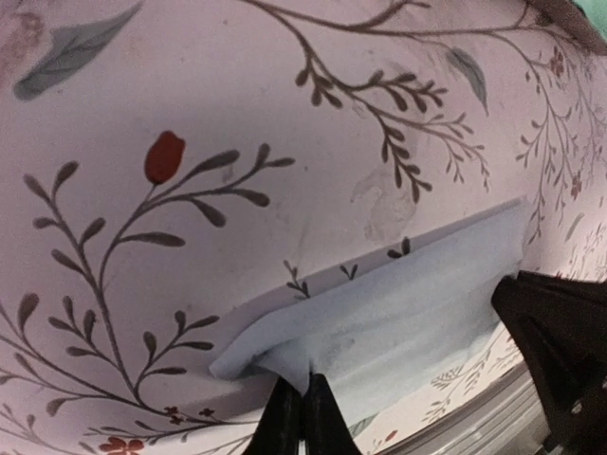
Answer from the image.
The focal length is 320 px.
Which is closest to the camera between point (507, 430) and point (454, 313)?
point (454, 313)
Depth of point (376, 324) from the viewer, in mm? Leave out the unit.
98
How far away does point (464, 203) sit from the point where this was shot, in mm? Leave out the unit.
100
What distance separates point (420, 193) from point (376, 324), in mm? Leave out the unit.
43
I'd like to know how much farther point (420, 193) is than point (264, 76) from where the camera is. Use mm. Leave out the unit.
26
